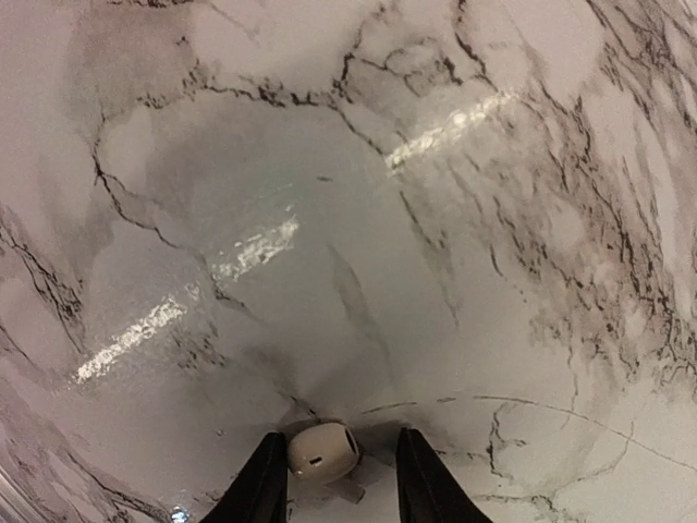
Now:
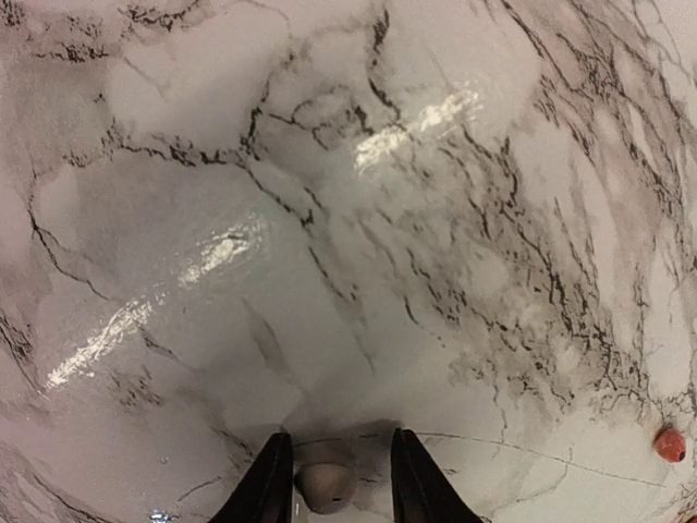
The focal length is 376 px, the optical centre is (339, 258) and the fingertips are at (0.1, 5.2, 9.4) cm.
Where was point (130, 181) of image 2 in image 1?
[212, 122]
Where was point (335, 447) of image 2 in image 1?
[410, 412]
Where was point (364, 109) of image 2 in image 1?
[452, 61]
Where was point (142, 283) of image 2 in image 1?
[217, 229]
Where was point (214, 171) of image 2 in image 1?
[304, 112]
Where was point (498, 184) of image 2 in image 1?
[573, 140]
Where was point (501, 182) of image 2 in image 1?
[576, 138]
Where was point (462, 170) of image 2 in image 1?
[542, 123]
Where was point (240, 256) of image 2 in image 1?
[328, 199]
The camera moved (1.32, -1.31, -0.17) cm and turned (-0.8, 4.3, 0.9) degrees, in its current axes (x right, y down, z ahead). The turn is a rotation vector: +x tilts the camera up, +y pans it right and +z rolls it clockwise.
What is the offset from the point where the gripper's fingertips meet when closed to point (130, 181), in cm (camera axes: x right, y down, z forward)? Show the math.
Same point in image 1: (212, 122)
Lens distortion: noticeable, but triangulation still works here
Corrected for the turn = (212, 122) rotated by (0.8, -4.3, -0.9) degrees = (177, 114)
Disparity in y = 114 − 181 = -67 px
Pixels from centre = 114 − 258 = -144 px
Depth = (focal length × move down − pixels from centre × move ahead) / disparity = (376 × (-1.31) − (-144) × (-0.17)) / (-67) = (-492.56 − 24.48) / (-67) = -517.04 / (-67) = 7.7 cm
Right of the camera ≈ -4.9 cm
Down from the camera ≈ -1.8 cm
From the fingertips = (right, down, depth) − fingertips = (-4.9, -1.8, 7.7) − (0.1, 5.2, 9.4) = (-5.0, -7.0, -1.7) cm
Would closing now pinch that exact spot? no
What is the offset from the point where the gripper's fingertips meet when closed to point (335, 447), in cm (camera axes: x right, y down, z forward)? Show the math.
Same point in image 1: (410, 412)
Lens distortion: too large to triangulate
Depth ≈ 9.5 cm
Right of the camera ≈ -0.1 cm
Down from the camera ≈ 5.2 cm
From the fingertips = (right, down, depth) − fingertips = (-0.1, 5.2, 9.5) − (0.1, 5.2, 9.4) = (-0.2, 0.0, 0.1) cm
Would closing now pinch that exact spot? yes
